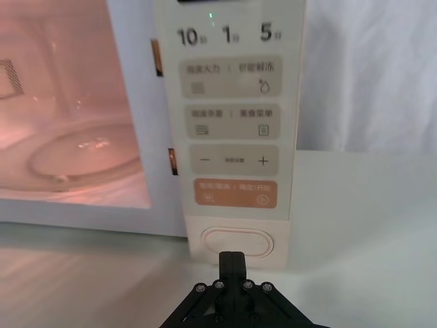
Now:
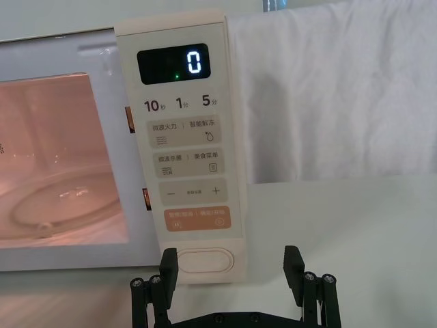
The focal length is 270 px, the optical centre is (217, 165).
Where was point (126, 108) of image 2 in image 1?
[153, 41]
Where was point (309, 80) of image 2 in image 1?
[376, 28]
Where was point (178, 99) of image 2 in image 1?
[226, 28]
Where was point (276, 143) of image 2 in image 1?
[322, 105]
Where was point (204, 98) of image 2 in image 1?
[264, 29]
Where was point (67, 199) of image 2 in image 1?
[86, 151]
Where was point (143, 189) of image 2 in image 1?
[169, 149]
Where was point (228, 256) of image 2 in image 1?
[267, 240]
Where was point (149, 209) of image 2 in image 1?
[176, 174]
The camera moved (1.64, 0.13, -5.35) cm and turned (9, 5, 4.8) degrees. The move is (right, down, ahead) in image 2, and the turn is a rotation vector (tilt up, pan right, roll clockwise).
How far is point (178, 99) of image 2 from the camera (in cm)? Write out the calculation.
In image 1: (226, 28)
Lens distortion: small
Corrected for the turn = (226, 28) rotated by (-9, -5, -4.8) degrees = (193, 78)
Shift in y = 78 − 99 = -21 px
Pixels from centre = 78 − 165 = -87 px
Depth = (focal length × move down − pixels from centre × move ahead) / shift = (270 × 0.13 − (-87) × (-5.35)) / (-21) = (35.1 − 465.45) / (-21) = -430.35 / (-21) = 20.5 cm
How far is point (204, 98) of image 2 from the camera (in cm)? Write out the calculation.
In image 1: (264, 29)
Lens distortion: small
Corrected for the turn = (264, 29) rotated by (-9, -5, -4.8) degrees = (229, 77)
Shift in x = 229 − 204 = 25 px
Pixels from centre = 229 − 217 = 12 px
Depth = (focal length × move right − pixels from centre × move ahead) / shift = (270 × 1.64 − 12 × (-5.35)) / 25 = (442.8 − (-64.2)) / 25 = 507 / 25 = 20.3 cm
